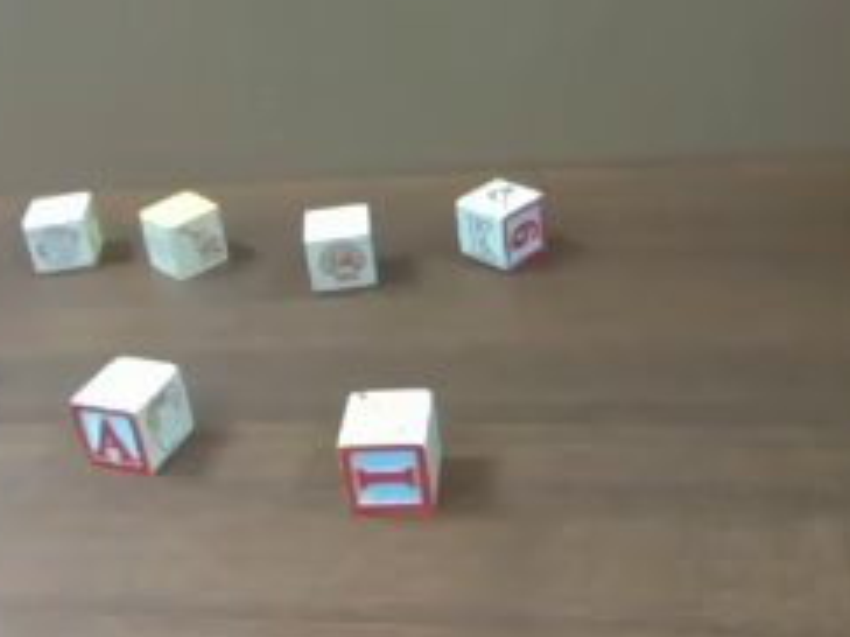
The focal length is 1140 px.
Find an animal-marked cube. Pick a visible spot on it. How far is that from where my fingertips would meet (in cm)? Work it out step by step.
Where the fingertips would meet: pixel (437, 625), depth: about 9.5 cm
Animal-marked cube: pixel (127, 407), depth: about 40.7 cm
Ahead = object depth - fingertip depth = 40.7 - 9.5 = 31.2 cm
Right of the fingertips: about -11.2 cm
Down from the fingertips: about 3.7 cm
Distance = sqrt(ahead^2 + right^2 + down^2) = sqrt(31.2^2 + (-11.2)^2 + 3.7^2) = 33.4 cm
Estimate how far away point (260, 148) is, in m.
0.644
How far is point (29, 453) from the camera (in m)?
0.436
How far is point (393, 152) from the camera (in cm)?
63.5
